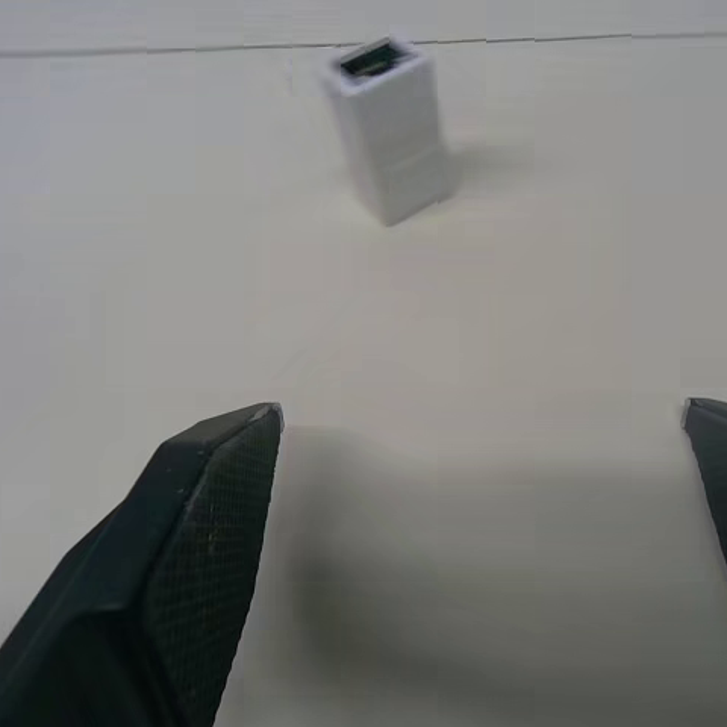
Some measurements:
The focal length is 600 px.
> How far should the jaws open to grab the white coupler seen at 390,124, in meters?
0.021 m
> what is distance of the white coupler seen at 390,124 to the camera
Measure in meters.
0.119 m
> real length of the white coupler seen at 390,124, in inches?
1.4 in
